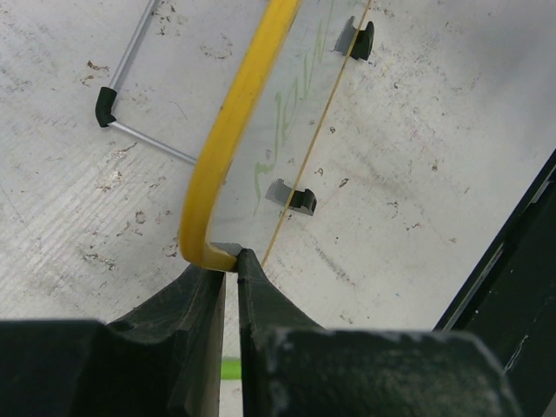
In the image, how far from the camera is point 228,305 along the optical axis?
11.04 inches

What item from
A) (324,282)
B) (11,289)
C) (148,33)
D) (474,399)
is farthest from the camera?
(324,282)

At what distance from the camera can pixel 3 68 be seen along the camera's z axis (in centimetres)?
22.9

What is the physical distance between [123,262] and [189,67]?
0.151m

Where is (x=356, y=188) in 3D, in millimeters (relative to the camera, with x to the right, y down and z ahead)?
(66, -16, 327)

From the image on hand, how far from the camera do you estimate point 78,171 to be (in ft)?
0.803

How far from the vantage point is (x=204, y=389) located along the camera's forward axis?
0.279 ft

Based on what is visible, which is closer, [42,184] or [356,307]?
[42,184]

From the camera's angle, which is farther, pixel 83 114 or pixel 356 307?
pixel 356 307

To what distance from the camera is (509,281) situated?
38.8 centimetres

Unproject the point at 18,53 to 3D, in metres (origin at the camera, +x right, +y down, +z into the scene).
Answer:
(-0.172, -0.103, 0.233)

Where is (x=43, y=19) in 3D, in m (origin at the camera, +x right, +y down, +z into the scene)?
(-0.159, -0.128, 0.239)

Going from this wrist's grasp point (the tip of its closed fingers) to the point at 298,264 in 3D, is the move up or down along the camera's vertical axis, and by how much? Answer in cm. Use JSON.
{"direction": "down", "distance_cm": 2.6}

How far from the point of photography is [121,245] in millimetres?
253

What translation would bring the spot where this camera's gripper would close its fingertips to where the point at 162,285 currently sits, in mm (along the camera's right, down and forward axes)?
(-63, 36, 115)

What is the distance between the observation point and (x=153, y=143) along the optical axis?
26.3cm

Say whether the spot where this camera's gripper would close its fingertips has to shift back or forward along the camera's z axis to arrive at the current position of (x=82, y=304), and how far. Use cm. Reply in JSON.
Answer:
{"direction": "forward", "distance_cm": 9.4}

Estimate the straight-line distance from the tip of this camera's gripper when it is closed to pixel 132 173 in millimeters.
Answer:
145

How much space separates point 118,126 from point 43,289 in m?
0.122

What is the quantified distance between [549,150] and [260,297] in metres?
0.438

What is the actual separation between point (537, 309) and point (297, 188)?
28.5cm

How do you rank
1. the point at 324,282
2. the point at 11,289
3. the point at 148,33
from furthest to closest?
the point at 324,282
the point at 148,33
the point at 11,289

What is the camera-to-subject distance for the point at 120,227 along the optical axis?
0.832ft

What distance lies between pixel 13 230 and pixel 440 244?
34.7cm

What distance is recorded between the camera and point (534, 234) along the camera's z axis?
1.318 ft

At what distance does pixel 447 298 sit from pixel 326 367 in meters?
0.368

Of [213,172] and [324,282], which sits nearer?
[213,172]
